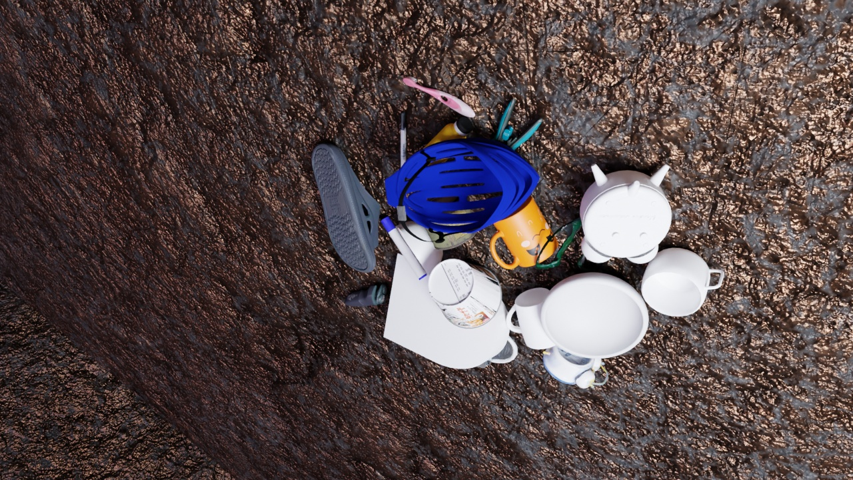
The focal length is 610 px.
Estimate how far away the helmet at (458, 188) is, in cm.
93.6
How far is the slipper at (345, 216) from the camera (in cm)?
122.3
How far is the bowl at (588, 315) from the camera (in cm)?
105.7
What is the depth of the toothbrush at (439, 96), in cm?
100.3
